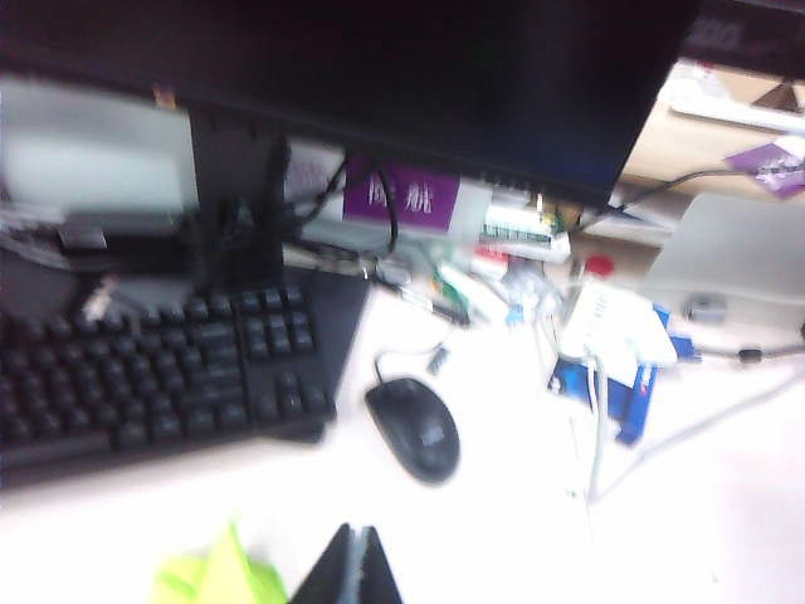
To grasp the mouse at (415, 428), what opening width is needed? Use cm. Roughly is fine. approx. 6 cm
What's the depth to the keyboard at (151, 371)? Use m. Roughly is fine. approx. 0.47 m
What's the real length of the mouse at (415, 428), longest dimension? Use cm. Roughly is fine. approx. 10 cm
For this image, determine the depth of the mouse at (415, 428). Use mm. approx. 482 mm
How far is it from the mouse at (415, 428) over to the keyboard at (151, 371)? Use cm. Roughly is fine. approx. 22 cm
